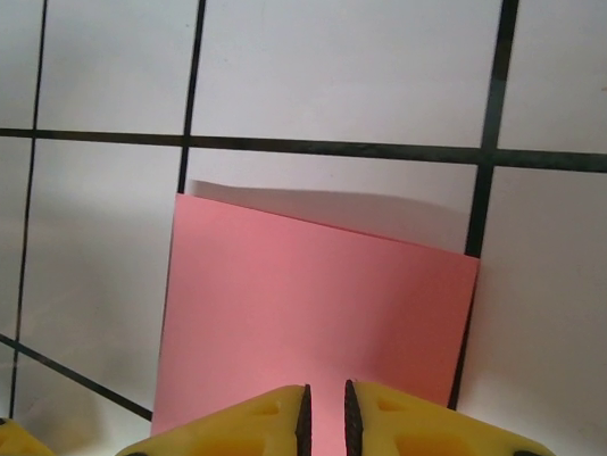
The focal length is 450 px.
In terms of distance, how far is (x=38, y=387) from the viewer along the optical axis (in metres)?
0.204

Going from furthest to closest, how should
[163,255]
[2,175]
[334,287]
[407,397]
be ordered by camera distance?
[2,175] → [163,255] → [334,287] → [407,397]

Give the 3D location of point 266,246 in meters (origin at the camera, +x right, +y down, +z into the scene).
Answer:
(-0.011, 0.006, 0.135)

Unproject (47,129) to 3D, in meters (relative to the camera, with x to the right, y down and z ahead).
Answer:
(-0.114, -0.044, 0.204)

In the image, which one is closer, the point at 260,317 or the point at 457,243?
the point at 457,243

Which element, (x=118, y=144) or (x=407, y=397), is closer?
(x=407, y=397)

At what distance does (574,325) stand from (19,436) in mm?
193

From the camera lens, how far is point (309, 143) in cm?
13.0

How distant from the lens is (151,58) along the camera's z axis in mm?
167

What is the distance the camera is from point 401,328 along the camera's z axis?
11.1cm

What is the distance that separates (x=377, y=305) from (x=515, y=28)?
0.238 ft

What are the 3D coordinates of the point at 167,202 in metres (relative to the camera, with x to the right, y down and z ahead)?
(-0.048, -0.009, 0.161)

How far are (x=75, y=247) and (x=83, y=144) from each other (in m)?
0.043

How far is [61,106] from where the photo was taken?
19.8 cm

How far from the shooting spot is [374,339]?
0.377 ft

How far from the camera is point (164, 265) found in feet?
0.528

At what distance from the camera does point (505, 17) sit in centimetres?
10.2

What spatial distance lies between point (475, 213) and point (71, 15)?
18.8 centimetres

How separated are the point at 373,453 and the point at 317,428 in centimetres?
6.7

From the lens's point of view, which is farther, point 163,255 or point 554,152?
point 163,255

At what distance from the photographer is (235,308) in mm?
142

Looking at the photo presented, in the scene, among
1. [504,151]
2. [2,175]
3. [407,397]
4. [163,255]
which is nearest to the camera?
[407,397]

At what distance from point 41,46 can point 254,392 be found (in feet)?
0.605
